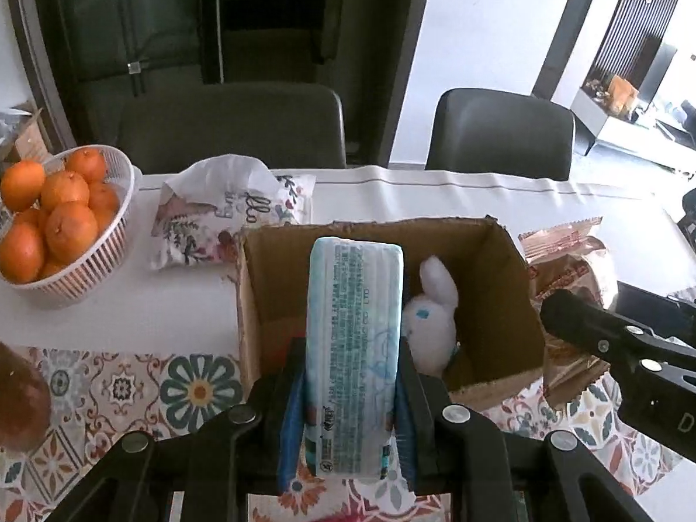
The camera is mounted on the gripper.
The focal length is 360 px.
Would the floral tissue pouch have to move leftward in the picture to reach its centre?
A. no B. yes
A. no
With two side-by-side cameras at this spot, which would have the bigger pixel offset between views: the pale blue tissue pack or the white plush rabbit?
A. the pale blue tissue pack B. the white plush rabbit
A. the pale blue tissue pack
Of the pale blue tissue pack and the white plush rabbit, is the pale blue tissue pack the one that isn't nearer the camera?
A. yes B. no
B. no
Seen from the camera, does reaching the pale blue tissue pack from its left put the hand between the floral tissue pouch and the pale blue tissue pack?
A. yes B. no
A. yes
